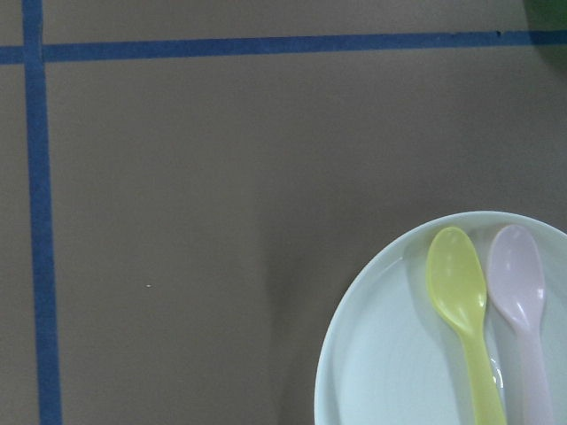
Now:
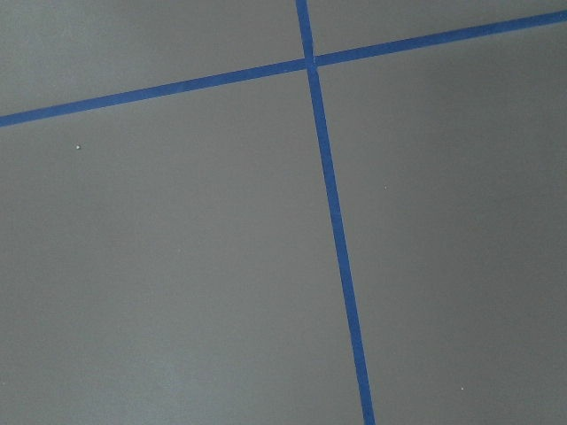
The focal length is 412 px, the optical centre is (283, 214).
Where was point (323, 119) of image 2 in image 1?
[46, 155]
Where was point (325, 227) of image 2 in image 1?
[26, 359]
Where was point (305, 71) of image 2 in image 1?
[22, 66]
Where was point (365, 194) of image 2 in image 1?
[112, 297]
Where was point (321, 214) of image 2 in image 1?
[20, 333]
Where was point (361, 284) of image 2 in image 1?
out of view
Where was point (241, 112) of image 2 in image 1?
out of view
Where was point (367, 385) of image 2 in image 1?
out of view
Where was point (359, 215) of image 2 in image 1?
[96, 337]
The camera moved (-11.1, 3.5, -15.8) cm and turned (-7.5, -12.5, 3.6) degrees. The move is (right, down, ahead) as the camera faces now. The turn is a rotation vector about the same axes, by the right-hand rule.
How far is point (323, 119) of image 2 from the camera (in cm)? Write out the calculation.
Same point in image 1: (46, 155)
Lens distortion: small
Corrected for the turn = (46, 155) rotated by (7.5, 12.5, -3.6) degrees = (145, 118)
Disparity in x = 145 - 323 = -178 px
Pixels from centre = 145 - 283 = -138 px
Depth = (focal length × move right - pixels from centre × move ahead) / disparity = (412 × (-11.1) - (-138) × (-15.8)) / (-178) = (-4573.2 - 2180.4) / (-178) = -6753.6 / (-178) = 37.9 cm
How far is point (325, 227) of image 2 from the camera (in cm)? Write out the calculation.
Same point in image 1: (26, 359)
Lens distortion: small
Corrected for the turn = (26, 359) rotated by (7.5, 12.5, -3.6) degrees = (150, 301)
Disparity in x = 150 - 325 = -175 px
Pixels from centre = 150 - 283 = -133 px
Depth = (focal length × move right - pixels from centre × move ahead) / disparity = (412 × (-11.1) - (-133) × (-15.8)) / (-175) = (-4573.2 - 2101.4) / (-175) = -6674.6 / (-175) = 38.1 cm
